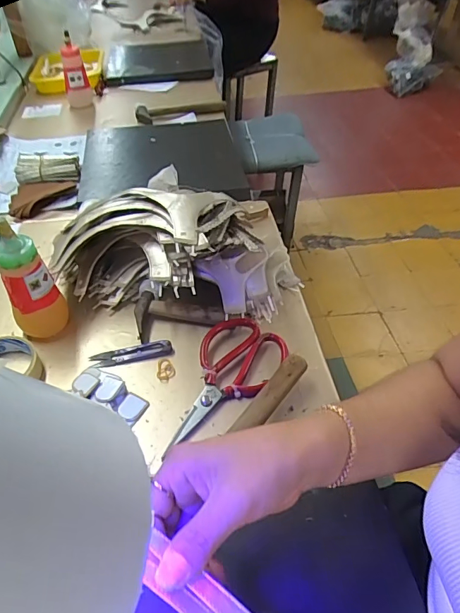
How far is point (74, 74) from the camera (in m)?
0.999
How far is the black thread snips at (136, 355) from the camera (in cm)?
51.5
